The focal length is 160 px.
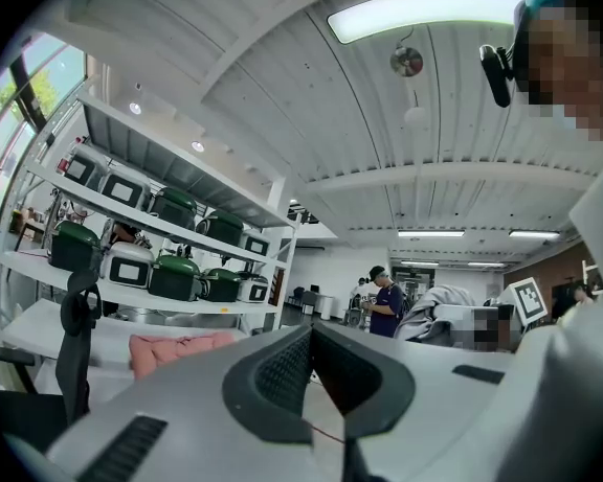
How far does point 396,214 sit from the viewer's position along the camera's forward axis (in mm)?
2844

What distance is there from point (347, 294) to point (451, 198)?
3.75m

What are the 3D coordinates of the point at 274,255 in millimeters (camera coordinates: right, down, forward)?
(-288, 158, 1688)

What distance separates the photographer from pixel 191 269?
87.1 cm

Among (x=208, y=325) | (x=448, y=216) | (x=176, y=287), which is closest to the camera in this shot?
(x=176, y=287)

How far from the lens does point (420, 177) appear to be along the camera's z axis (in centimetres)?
151.9

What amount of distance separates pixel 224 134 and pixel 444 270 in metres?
6.91

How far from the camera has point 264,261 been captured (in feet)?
4.19

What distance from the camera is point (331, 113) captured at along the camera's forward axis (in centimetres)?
131.4

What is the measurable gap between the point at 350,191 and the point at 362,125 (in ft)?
4.09

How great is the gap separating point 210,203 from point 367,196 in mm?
2327

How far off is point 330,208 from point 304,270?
2883 mm

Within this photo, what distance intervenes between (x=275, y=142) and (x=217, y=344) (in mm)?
2185

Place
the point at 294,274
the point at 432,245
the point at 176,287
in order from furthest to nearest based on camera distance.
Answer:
the point at 294,274 → the point at 432,245 → the point at 176,287

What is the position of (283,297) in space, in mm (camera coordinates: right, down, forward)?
(-176, 538, 1451)

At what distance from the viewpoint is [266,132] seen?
66.72 inches

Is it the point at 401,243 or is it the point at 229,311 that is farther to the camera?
the point at 401,243

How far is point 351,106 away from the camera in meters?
1.18

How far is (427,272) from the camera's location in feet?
15.24

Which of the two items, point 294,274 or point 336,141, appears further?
point 294,274

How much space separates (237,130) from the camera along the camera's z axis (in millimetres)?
1535

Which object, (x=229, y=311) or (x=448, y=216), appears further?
(x=448, y=216)

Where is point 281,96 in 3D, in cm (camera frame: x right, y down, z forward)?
(-21.4, -141.6, 122.9)
